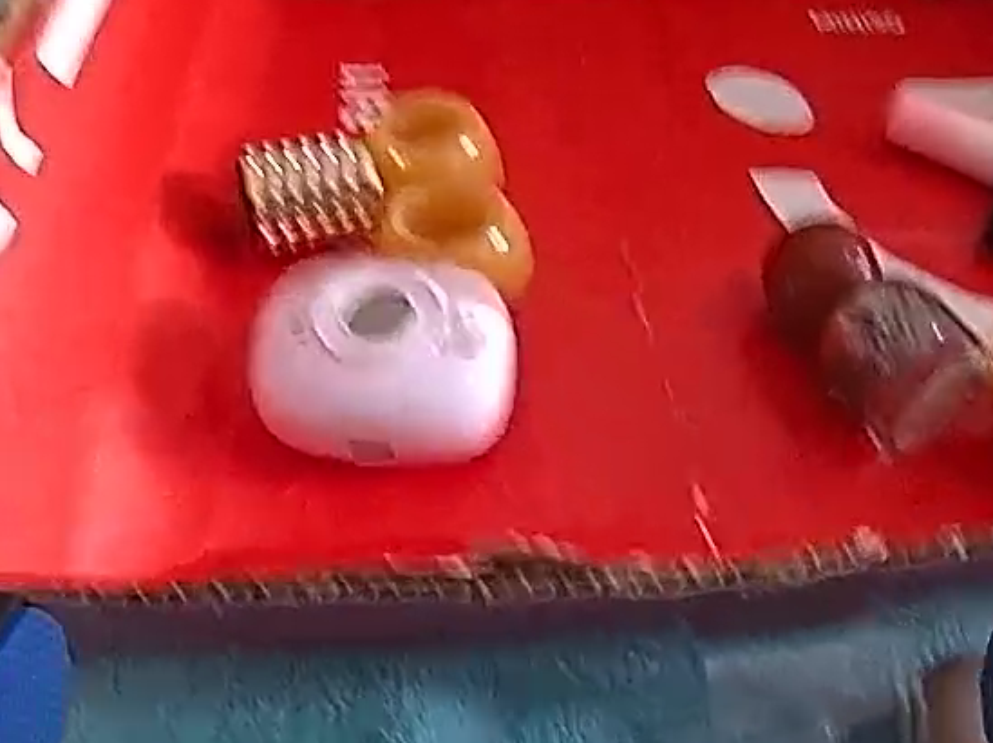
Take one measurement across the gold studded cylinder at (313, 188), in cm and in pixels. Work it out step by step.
Real span: about 3.2 cm
Edge pixels: (245, 206), (378, 172)
Span in the image = sqrt((378 - 245)^2 + (206 - 172)^2) = 137 px
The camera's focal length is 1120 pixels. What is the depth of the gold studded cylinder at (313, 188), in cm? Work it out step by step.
Distance from the camera = focal length * real span / span in the image = 1120 * 3.2 / 137 = 26.2 cm
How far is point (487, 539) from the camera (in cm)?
20.7
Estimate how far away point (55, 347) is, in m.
0.210
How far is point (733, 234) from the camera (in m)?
0.279
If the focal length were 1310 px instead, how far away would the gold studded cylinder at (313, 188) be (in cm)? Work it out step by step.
Distance from the camera = focal length * real span / span in the image = 1310 * 3.2 / 137 = 30.6 cm
